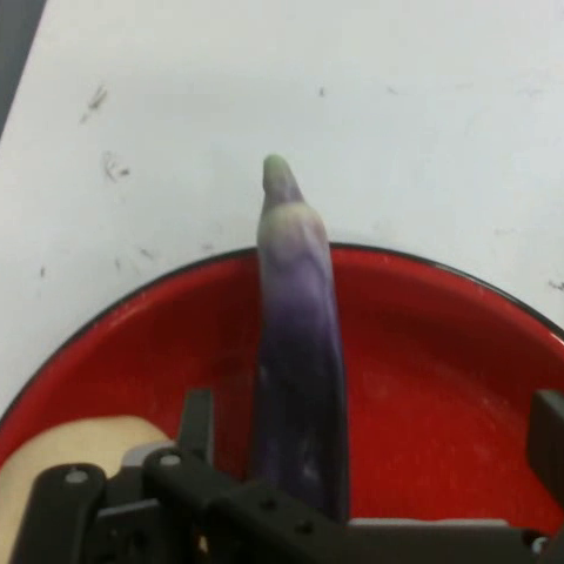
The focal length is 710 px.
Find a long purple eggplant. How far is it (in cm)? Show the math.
Pixel: (299, 449)
Edges: (261, 338), (340, 338)
Size in pixels = 340 − 261 = 79 px
Real size ≈ 2.4 cm
Distance from the camera = focal length × real size ÷ size in pixels = 710 × 2.4 ÷ 79 = 21.6 cm
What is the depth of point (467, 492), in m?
0.250
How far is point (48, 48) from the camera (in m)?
0.339
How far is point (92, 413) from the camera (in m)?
0.253
